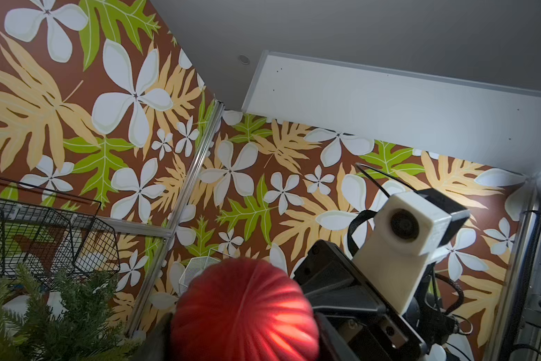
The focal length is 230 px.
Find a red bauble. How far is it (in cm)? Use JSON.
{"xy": [243, 329], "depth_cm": 6.9}
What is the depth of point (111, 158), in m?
0.642
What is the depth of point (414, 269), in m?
0.164
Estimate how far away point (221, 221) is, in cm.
91.1
